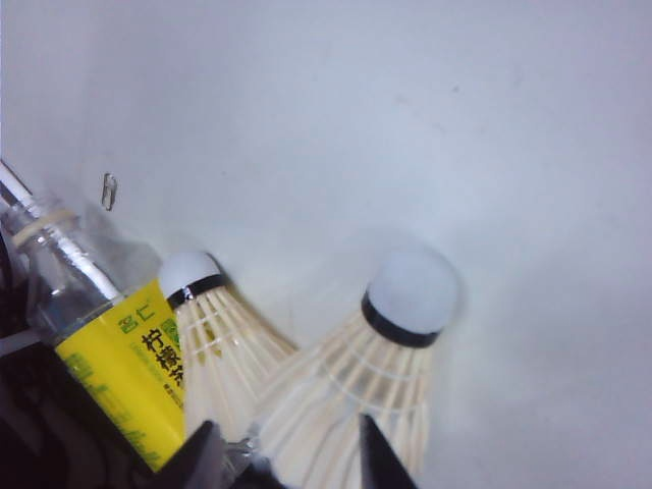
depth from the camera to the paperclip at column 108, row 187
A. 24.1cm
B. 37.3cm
A. 24.1cm
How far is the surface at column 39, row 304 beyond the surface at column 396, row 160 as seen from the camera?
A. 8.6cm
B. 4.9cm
A. 8.6cm
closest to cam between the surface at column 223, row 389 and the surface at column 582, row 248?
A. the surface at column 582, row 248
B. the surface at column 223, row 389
A. the surface at column 582, row 248
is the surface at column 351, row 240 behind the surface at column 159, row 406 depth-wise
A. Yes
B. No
B. No
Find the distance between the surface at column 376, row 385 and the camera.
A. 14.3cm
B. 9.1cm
A. 14.3cm
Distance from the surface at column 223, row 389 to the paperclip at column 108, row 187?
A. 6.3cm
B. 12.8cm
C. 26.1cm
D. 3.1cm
B. 12.8cm
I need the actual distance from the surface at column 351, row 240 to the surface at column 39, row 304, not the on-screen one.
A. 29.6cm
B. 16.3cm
B. 16.3cm
